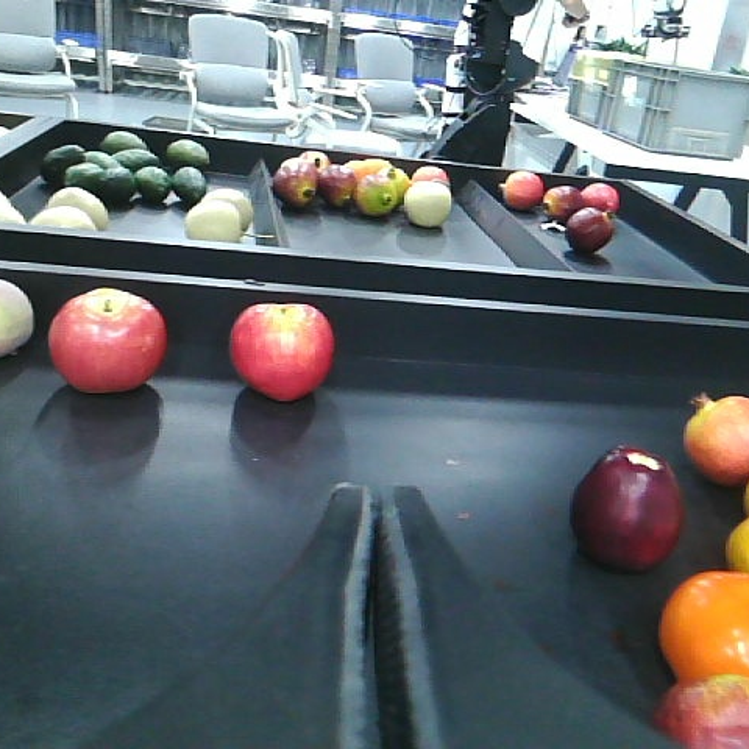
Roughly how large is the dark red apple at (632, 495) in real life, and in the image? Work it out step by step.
Physical size ≈ 8.4 cm
Opposite edges: (609, 565), (647, 452)
Size in the image = √((647 − 609)² + (565 − 452)²) = 119 px
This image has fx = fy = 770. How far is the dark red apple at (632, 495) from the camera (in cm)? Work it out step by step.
Distance from the camera = focal length × physical size / size in the image = 770 × 8.4 / 119 = 54.4 cm
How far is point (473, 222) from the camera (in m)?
1.46
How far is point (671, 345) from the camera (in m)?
0.88
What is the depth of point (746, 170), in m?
2.20
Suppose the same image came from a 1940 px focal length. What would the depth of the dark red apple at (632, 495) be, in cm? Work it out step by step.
Distance from the camera = focal length × physical size / size in the image = 1940 × 8.4 / 119 = 136.9 cm
